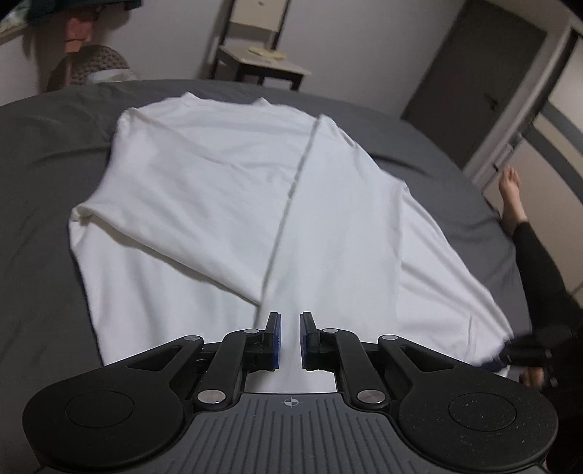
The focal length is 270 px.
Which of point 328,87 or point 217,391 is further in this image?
point 328,87

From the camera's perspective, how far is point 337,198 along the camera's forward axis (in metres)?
0.32

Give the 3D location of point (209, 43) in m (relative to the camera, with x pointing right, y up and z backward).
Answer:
(-0.467, 1.190, -1.151)

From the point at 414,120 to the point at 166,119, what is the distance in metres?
2.80

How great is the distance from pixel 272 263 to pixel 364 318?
9.0cm

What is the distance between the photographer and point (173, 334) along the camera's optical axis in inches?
6.34

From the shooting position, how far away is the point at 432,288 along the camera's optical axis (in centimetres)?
28.8

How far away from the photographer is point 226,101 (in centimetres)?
40.5

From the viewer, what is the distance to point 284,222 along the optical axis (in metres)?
0.26

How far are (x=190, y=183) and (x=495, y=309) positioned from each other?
42.0 cm

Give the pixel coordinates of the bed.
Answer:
(36, 204)

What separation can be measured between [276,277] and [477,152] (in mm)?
2617

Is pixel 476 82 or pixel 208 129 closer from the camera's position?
pixel 208 129

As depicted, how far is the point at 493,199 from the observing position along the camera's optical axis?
61.95 inches

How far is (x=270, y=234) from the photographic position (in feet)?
0.80

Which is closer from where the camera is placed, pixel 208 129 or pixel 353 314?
pixel 353 314

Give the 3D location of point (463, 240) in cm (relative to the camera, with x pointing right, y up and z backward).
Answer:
(29.3, 2.4, -40.3)

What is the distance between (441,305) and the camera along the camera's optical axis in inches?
10.83

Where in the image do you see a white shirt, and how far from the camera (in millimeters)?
(233, 204), 250 millimeters
